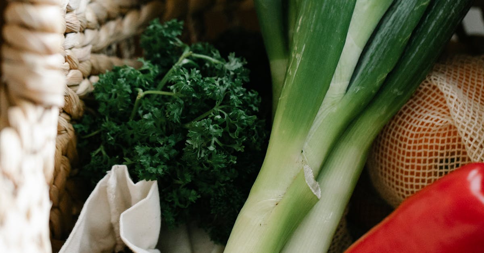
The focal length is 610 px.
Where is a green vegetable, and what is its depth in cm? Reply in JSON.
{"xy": [179, 129], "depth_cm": 43.4}
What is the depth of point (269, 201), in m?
0.418
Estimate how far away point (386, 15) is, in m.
0.445
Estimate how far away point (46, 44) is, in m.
0.299
